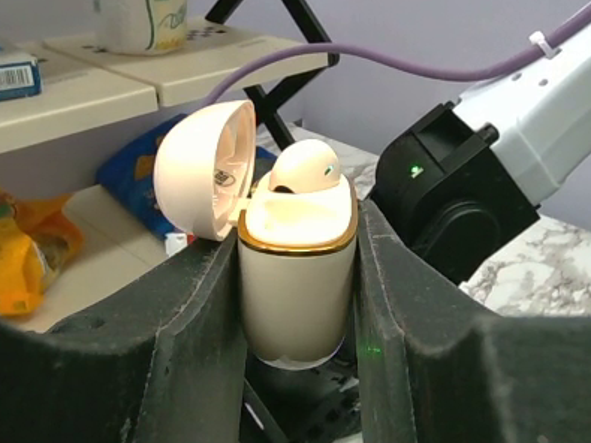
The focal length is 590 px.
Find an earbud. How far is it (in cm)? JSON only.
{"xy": [305, 166], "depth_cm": 12.8}
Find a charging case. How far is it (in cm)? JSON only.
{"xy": [296, 237], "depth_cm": 10.5}
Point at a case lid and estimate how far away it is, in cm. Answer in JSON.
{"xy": [202, 174], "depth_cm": 10.5}
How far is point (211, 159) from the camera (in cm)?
10.6
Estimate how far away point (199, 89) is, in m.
0.56
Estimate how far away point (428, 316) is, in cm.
7.7
